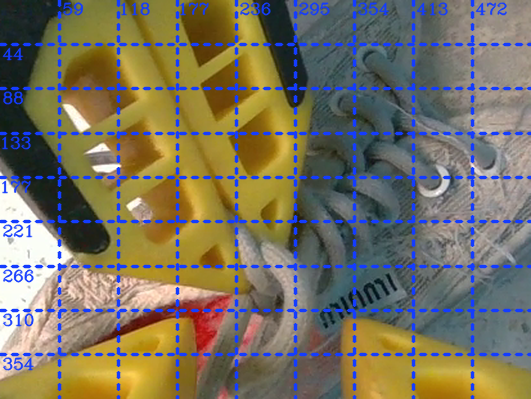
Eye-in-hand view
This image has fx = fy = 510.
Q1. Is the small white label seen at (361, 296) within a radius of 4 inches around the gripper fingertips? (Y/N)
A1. Y.

